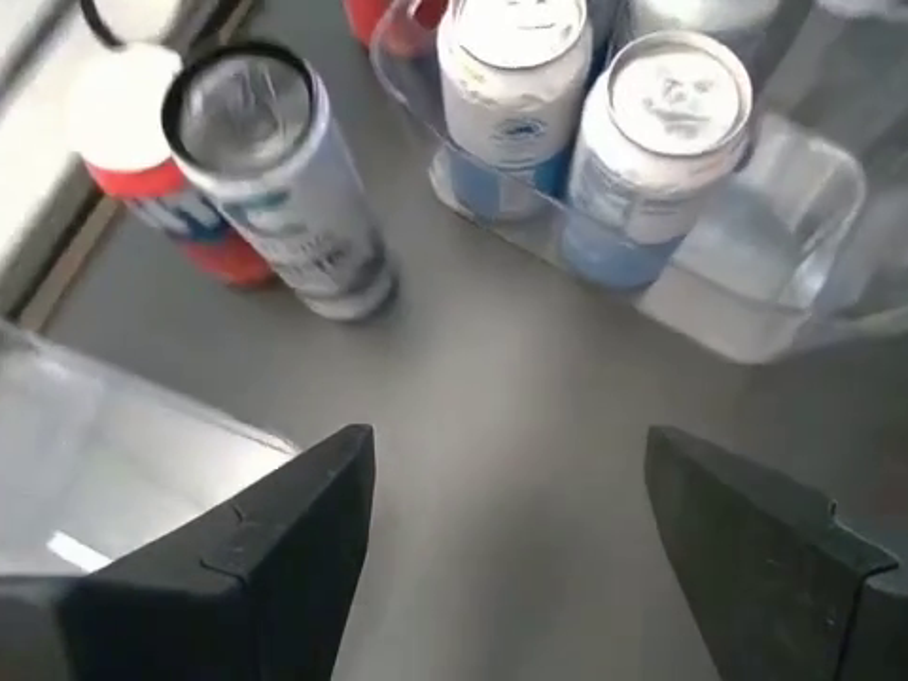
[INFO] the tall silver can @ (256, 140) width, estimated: 5 cm
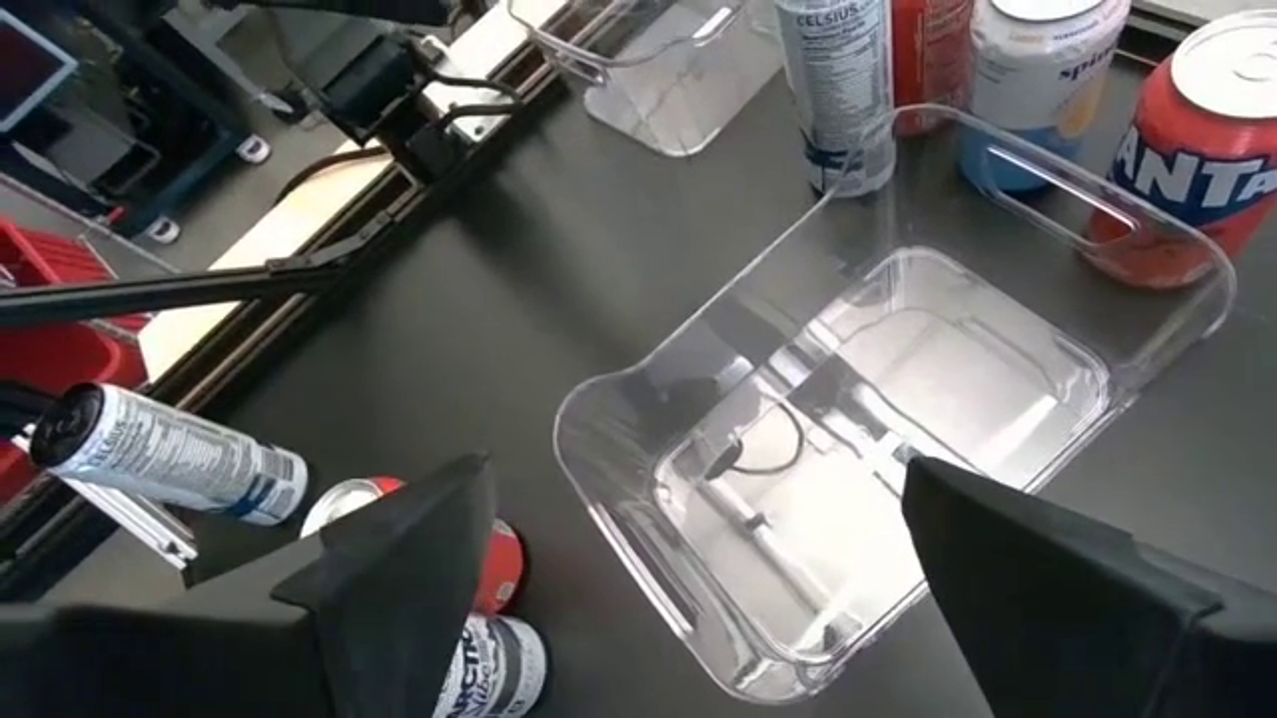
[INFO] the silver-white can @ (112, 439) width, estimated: 6 cm
